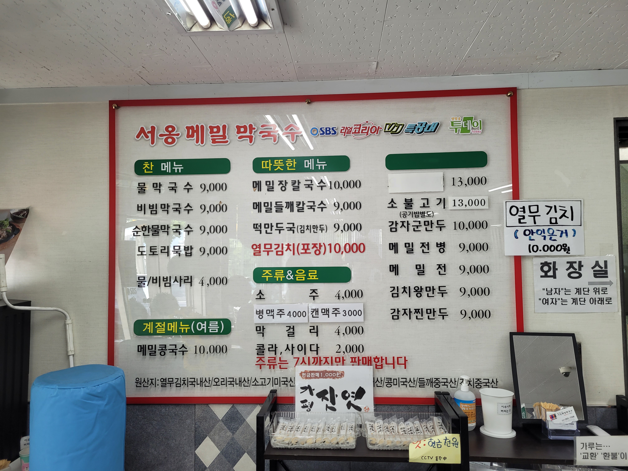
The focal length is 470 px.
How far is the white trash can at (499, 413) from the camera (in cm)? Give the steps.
Endpoints: (497, 388), (497, 437)
Physical size ≈ 18.1 cm
Apparent size = 437 − 388 = 49 px
Depth = focal length × physical size / apparent size = 470 × 18.1 / 49 = 173.6 cm
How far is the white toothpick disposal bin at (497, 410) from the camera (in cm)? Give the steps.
Endpoints: (497, 388), (497, 437)
Physical size ≈ 18.0 cm
Apparent size = 437 − 388 = 49 px
Depth = focal length × physical size / apparent size = 470 × 18.0 / 49 = 172.7 cm
